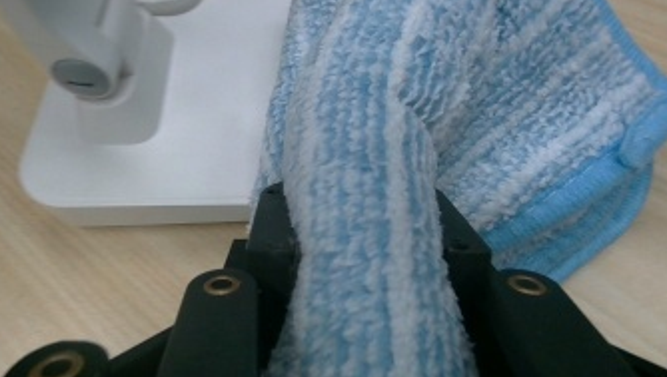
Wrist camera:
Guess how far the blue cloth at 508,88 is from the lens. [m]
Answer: Roughly 0.112 m from the viewpoint.
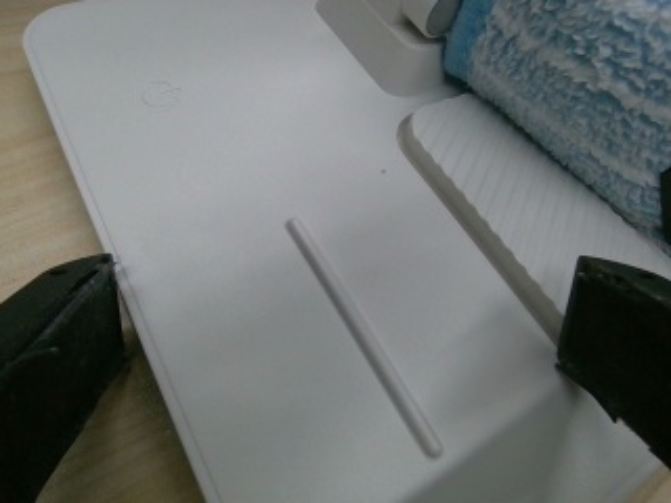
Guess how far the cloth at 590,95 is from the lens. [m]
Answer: Roughly 0.119 m from the viewpoint.
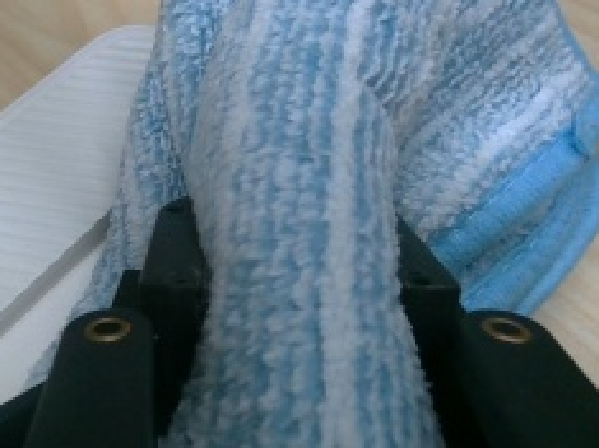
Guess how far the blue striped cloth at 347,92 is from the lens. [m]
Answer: Roughly 0.076 m from the viewpoint.
